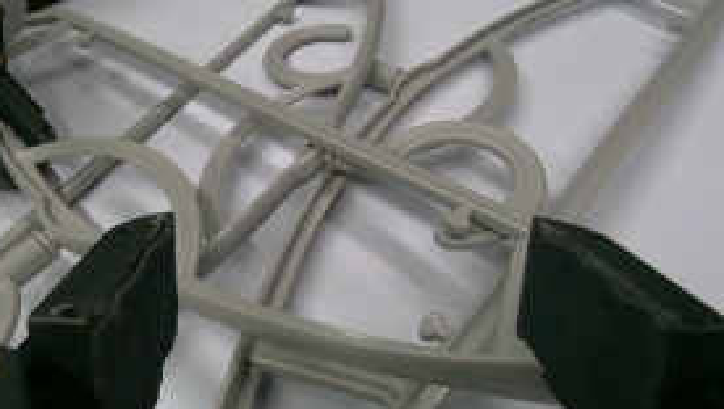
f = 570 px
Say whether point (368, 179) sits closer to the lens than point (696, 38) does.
Yes
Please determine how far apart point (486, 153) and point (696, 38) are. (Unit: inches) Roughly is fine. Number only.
5
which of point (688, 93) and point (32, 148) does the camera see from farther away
point (688, 93)
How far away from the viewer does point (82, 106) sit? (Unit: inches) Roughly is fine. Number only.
11
